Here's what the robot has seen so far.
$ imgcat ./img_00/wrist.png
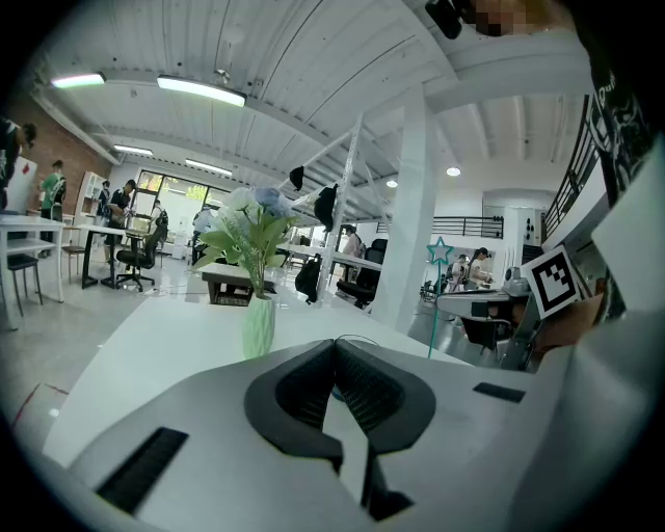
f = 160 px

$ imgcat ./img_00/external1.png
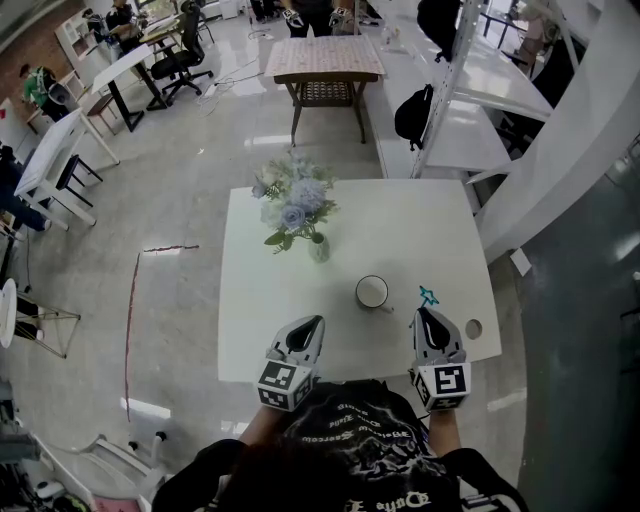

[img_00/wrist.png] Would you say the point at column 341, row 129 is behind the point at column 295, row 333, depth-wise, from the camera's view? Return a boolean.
true
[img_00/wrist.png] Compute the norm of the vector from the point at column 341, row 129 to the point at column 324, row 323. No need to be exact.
113in
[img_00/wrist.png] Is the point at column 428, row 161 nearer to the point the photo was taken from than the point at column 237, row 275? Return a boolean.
true
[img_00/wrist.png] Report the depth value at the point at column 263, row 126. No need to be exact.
87in
